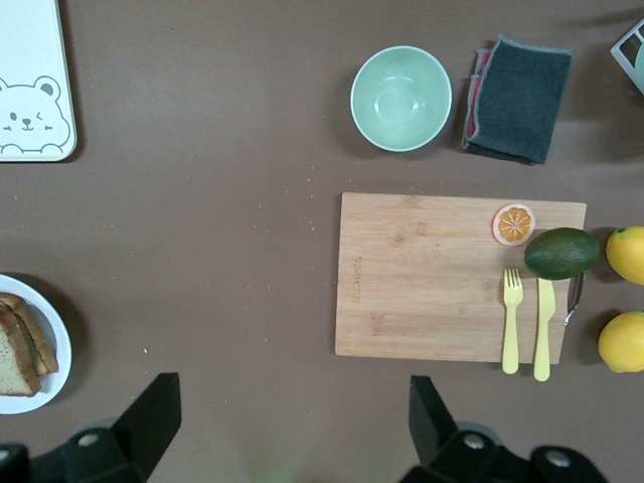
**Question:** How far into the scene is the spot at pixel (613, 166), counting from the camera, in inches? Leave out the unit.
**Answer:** 20.4

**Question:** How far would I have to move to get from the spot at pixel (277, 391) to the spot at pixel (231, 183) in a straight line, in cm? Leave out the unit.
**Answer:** 32.5

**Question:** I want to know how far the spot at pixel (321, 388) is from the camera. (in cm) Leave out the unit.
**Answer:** 60.0

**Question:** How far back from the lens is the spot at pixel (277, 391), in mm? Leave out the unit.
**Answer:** 603

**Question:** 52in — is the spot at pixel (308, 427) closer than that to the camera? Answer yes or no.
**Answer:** Yes

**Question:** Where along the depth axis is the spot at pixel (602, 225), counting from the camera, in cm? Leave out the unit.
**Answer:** 53.4

